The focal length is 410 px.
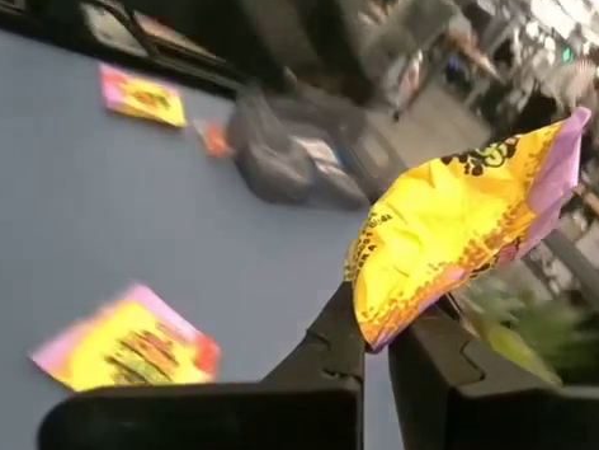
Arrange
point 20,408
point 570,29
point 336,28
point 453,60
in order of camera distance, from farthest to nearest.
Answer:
point 453,60, point 570,29, point 20,408, point 336,28

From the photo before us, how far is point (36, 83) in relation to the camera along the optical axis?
14.83 inches

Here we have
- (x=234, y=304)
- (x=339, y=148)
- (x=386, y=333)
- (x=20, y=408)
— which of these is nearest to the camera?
(x=386, y=333)

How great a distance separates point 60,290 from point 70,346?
40 mm

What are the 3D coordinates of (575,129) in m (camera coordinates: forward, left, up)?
(0.086, -0.062, 0.021)

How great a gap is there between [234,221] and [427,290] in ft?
1.043

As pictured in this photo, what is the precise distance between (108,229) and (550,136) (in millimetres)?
294

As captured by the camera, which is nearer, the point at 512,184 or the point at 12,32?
the point at 512,184

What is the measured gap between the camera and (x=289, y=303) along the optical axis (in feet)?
1.152

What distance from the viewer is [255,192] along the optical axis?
1.420 ft

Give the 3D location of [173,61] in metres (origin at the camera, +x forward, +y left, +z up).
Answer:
(0.506, 0.149, 0.195)

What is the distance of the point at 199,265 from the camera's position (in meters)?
0.330

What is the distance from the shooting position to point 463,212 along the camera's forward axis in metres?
0.087

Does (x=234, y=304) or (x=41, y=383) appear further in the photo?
(x=234, y=304)

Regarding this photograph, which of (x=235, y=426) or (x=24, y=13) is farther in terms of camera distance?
(x=24, y=13)

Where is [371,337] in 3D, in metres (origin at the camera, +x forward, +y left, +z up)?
(0.076, -0.014, -0.021)

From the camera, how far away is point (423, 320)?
7.9 cm

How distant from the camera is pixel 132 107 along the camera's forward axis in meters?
0.411

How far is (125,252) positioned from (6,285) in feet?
0.235

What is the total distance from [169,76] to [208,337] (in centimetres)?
34.0

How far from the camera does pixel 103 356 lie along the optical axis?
238 millimetres

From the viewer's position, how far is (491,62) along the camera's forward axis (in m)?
3.655
